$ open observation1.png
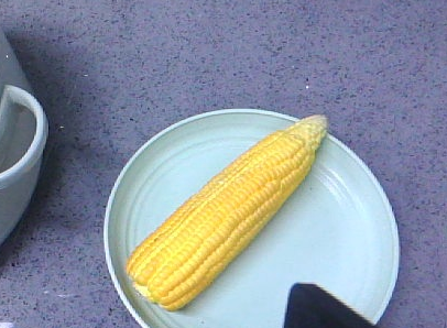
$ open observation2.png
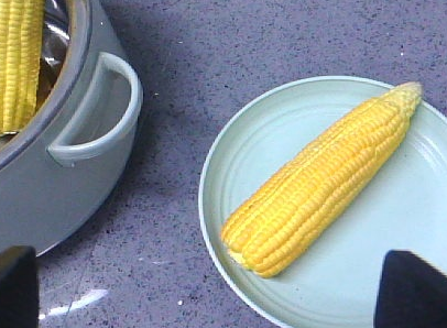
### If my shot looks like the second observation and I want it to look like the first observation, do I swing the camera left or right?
Right

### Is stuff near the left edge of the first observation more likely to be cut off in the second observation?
No

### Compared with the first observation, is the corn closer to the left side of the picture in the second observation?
No

